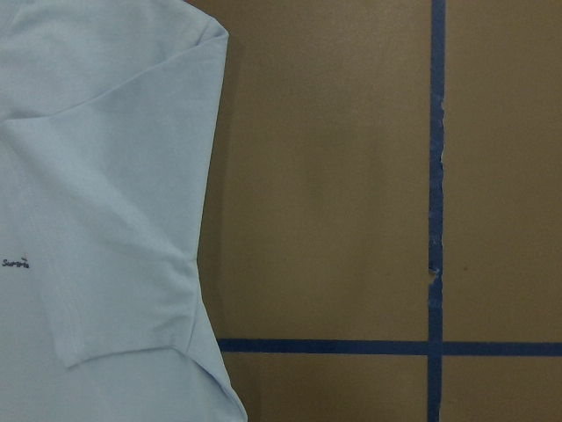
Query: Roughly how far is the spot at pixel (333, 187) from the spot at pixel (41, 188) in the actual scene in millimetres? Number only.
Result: 212
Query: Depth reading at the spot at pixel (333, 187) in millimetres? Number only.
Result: 291
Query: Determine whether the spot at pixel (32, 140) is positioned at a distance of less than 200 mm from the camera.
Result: Nope.
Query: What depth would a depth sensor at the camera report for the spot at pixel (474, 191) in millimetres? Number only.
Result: 288
